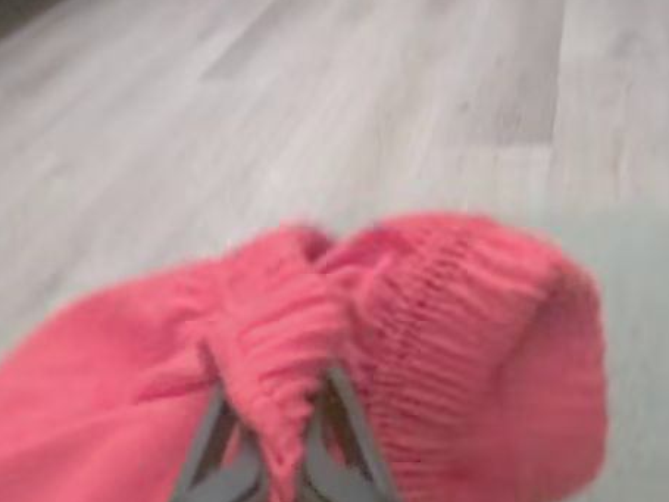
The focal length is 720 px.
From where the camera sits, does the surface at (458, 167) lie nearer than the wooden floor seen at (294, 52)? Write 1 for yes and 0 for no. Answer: 1
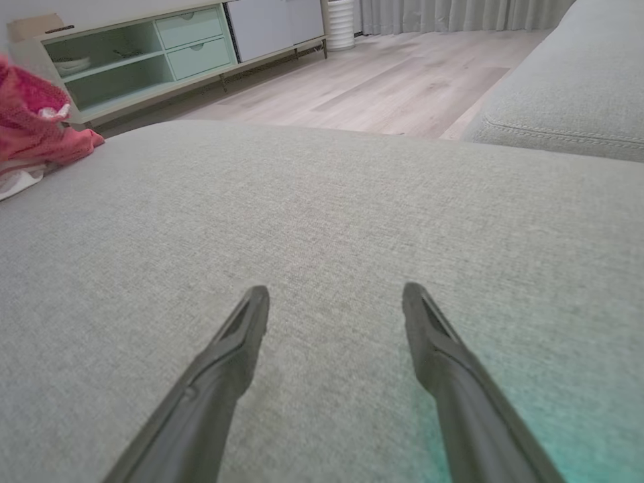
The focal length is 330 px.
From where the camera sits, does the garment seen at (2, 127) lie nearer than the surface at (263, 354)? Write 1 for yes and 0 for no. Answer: 0
